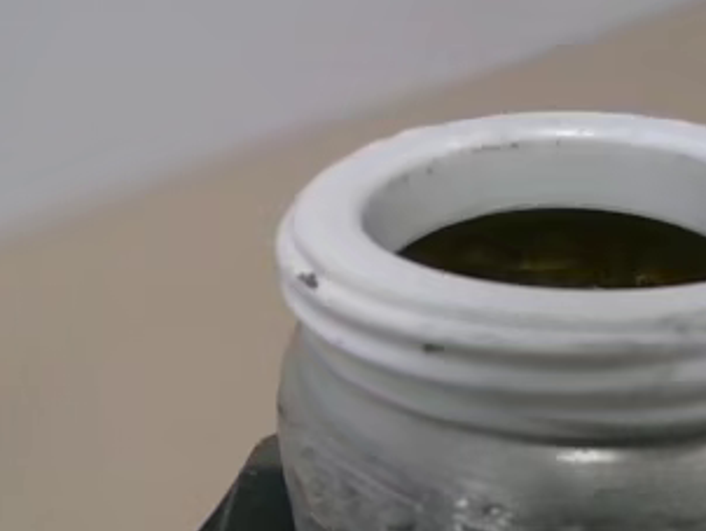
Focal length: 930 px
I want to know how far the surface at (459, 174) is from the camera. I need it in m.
I'd estimate 0.073m.
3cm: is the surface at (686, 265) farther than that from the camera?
yes
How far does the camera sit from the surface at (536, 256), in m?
Somewhere near 0.075m.
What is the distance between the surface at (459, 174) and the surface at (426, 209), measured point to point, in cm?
It comes to 0.4cm.
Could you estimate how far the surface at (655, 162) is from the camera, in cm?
Roughly 7.1cm.
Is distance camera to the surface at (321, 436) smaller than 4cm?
no
